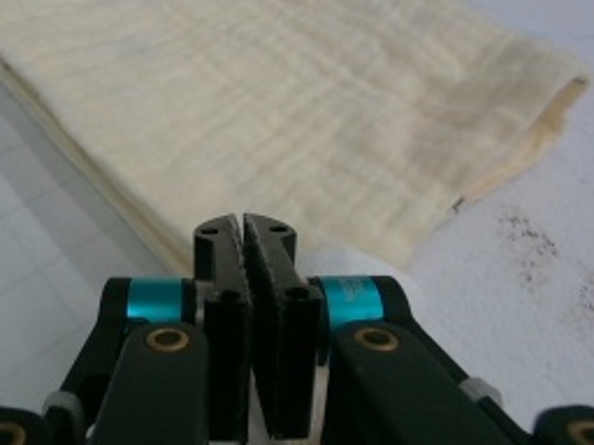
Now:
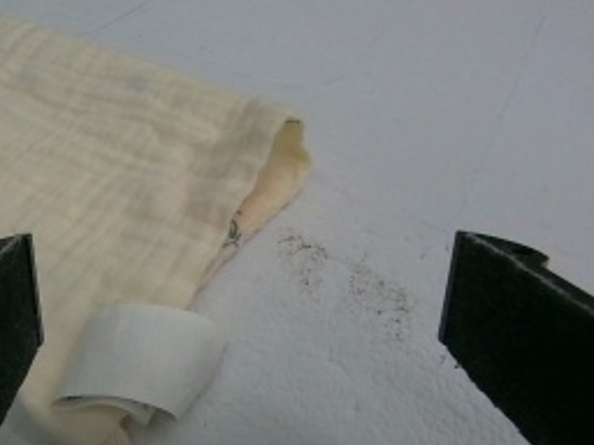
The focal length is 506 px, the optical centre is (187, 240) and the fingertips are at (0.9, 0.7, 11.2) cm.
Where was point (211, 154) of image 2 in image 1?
[449, 95]
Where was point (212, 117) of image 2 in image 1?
[459, 48]
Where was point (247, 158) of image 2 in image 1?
[507, 113]
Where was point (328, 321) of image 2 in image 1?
[549, 330]
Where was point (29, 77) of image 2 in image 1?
out of view
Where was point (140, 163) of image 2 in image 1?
[358, 83]
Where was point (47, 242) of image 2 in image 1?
[244, 148]
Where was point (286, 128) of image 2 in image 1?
[567, 87]
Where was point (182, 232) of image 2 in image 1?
[404, 181]
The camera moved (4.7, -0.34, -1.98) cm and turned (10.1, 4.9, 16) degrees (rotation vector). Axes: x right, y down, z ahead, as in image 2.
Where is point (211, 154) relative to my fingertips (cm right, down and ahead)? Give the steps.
Same point in image 1: (449, 95)
Lens distortion: small
With the camera's turn undone = (449, 95) rotated by (-10.1, -4.9, -16) degrees = (353, 135)
Disparity in x = 353 - 211 = 142 px
Pixels from centre = 353 - 187 = 166 px
Depth = (focal length · move right - pixels from centre · move ahead) / disparity = (506 · 4.7 - 166 · (-1.98)) / 142 = (2378.2 - (-328.68)) / 142 = 2706.88 / 142 = 19.1 cm
Right of the camera = (x - centre x) · depth / focal length = (211 - 187) · 19.1 / 506 = 0.9 cm
Down from the camera = (y - centre y) · depth / focal length = (154 - 240) · 19.1 / 506 = -3.2 cm
From the fingertips = (right, down, depth) - fingertips = (0.9, -3.2, 19.1) - (0.9, 0.7, 11.2) = (0.0, -3.9, 7.9) cm
Between the fingers? no
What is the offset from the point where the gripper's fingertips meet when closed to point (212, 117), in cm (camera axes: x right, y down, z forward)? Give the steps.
Same point in image 1: (459, 48)
Lens distortion: small
With the camera's turn undone = (459, 48) rotated by (-10.1, -4.9, -16) degrees = (347, 94)
Disparity in x = 347 - 212 = 135 px
Pixels from centre = 347 - 187 = 160 px
Depth = (focal length · move right - pixels from centre · move ahead) / disparity = (506 · 4.7 - 160 · (-1.98)) / 135 = (2378.2 - (-316.8)) / 135 = 2695 / 135 = 20.0 cm
Right of the camera = (x - centre x) · depth / focal length = (212 - 187) · 20.0 / 506 = 1.0 cm
Down from the camera = (y - centre y) · depth / focal length = (117 - 240) · 20.0 / 506 = -4.9 cm
From the fingertips = (right, down, depth) - fingertips = (1.0, -4.9, 20.0) - (0.9, 0.7, 11.2) = (0.1, -5.6, 8.8) cm
Between the fingers? no
